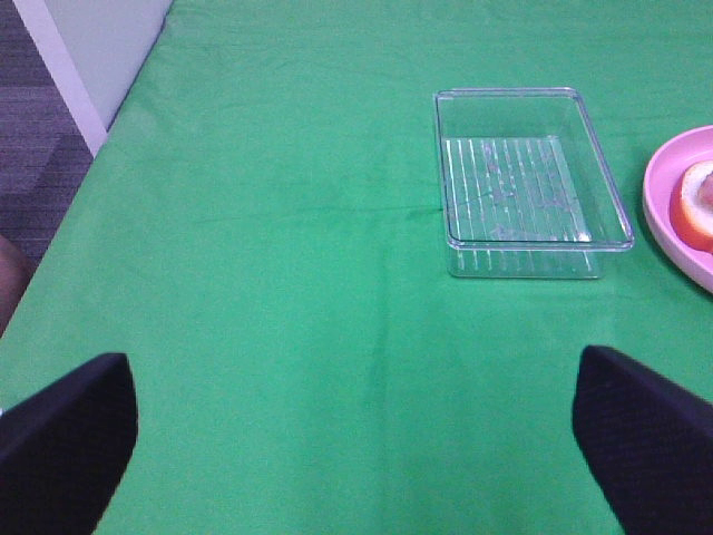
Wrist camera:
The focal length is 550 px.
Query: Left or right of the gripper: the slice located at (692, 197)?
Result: Right.
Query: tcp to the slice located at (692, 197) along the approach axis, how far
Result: 335 mm.
